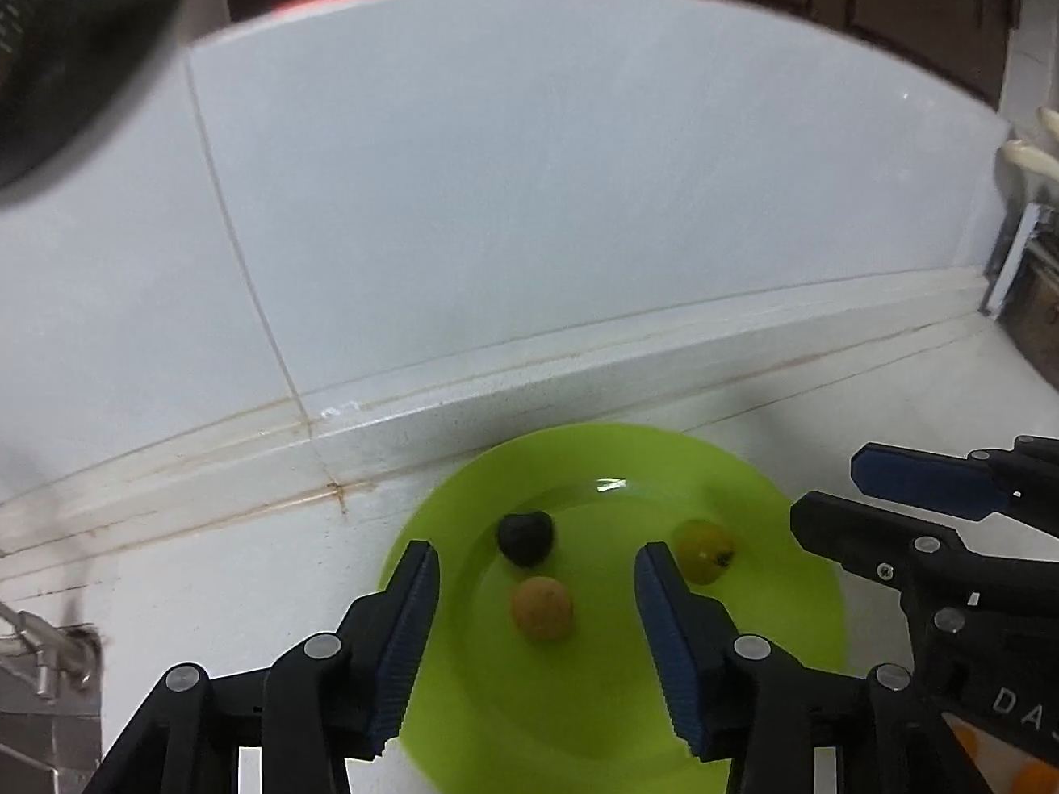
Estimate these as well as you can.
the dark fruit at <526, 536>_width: 0.027m
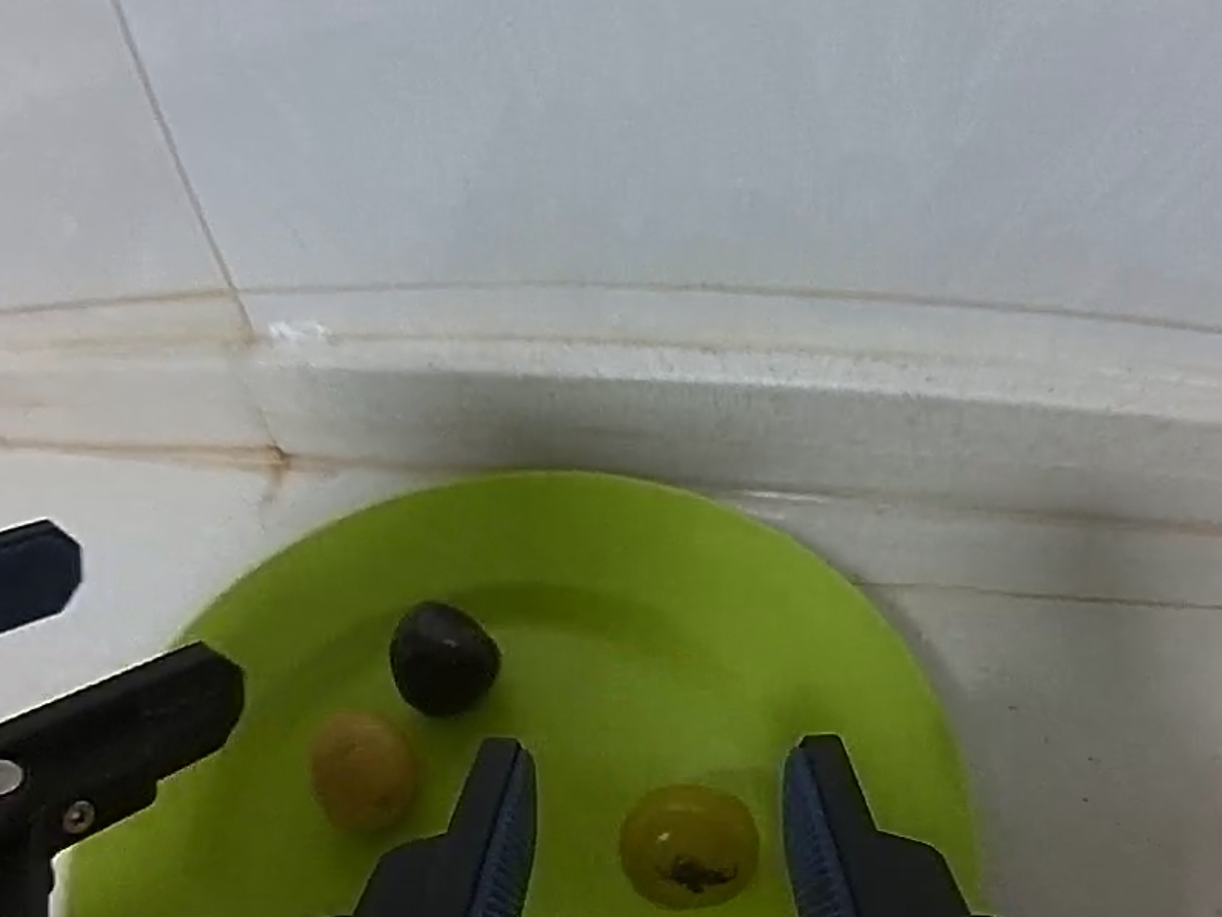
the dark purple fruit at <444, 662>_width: 0.027m
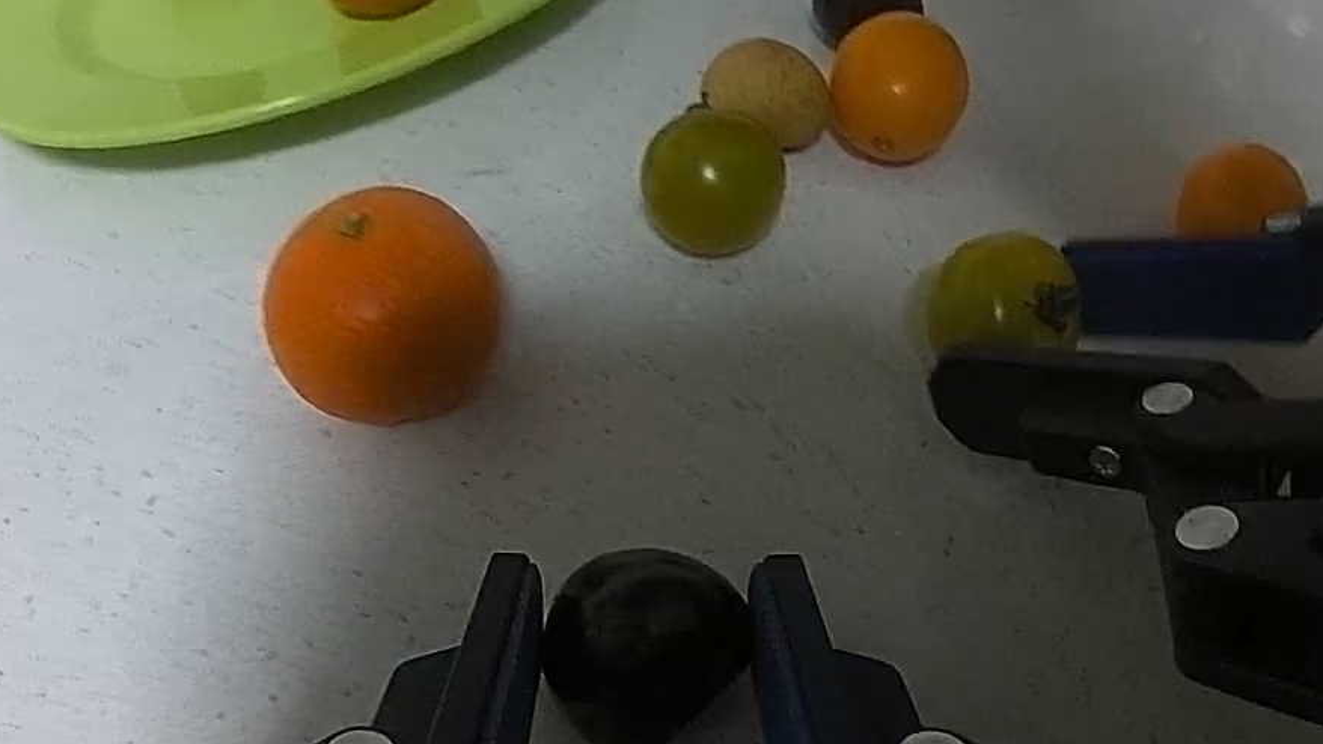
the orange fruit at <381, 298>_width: 0.039m
